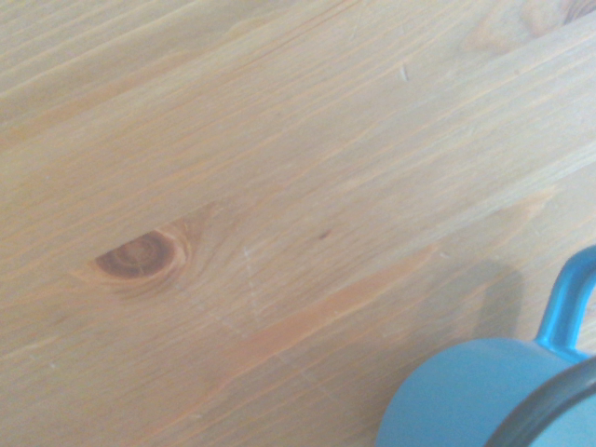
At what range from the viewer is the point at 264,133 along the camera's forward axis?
20.0cm

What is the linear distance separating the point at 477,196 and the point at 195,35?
0.116 m

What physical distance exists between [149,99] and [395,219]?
97 mm

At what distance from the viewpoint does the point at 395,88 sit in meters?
0.203

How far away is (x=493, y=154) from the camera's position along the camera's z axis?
0.202 metres

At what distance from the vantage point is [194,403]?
19.0 cm

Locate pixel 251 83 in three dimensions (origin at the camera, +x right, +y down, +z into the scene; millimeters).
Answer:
(-17, -50, 201)

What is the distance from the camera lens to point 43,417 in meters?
0.188

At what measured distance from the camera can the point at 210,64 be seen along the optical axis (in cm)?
20.1

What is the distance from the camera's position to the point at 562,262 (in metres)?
0.198

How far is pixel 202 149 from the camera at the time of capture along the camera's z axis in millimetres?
198

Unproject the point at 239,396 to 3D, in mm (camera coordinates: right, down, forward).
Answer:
(-20, 58, 191)

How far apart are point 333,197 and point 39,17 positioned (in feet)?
0.400

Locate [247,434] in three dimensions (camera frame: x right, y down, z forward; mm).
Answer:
(-18, 71, 190)

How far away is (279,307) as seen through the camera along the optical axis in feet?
0.638

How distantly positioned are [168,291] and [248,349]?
0.112 ft

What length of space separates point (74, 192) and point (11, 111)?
3.6cm

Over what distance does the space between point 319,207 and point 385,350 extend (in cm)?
5.5
